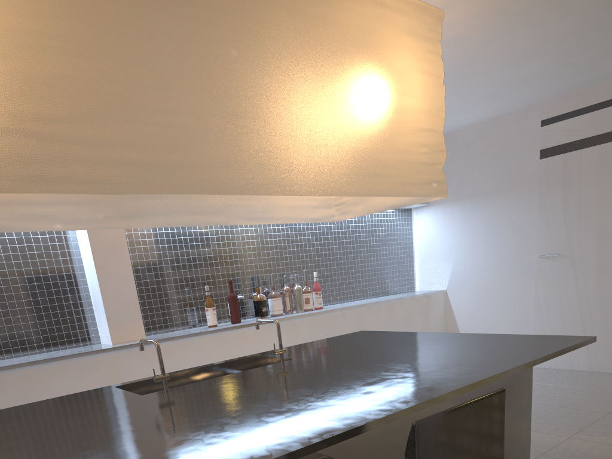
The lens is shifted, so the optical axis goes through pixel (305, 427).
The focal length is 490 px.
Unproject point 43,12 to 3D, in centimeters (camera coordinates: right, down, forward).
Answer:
(-37, -58, 69)

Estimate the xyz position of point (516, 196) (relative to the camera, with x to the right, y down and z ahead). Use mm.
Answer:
(1041, -1141, 2430)

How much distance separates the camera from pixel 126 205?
1.21 m

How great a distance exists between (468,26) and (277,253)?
116 centimetres

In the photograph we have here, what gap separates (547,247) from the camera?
238 centimetres

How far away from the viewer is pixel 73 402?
44.5 inches

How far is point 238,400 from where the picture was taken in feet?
3.19

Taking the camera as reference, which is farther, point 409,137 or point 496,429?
point 409,137

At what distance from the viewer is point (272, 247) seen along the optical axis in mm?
2329

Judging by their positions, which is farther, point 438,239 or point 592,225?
point 438,239

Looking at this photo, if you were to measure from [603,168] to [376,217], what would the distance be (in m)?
1.08

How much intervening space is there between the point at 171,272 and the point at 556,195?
70.7 inches

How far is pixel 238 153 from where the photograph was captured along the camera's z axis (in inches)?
35.9

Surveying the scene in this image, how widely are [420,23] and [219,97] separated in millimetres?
614

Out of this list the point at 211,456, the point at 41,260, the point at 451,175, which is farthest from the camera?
the point at 451,175

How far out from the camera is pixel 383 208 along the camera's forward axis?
1468mm

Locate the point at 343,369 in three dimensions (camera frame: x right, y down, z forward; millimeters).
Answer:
(88, -136, 1163)

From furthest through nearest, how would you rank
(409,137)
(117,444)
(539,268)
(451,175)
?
(451,175), (539,268), (409,137), (117,444)

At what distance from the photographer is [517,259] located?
2510 millimetres

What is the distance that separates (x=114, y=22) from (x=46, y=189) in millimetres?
281

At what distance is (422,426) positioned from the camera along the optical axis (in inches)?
23.4

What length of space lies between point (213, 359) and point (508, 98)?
5.63ft

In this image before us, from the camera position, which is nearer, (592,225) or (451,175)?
(592,225)
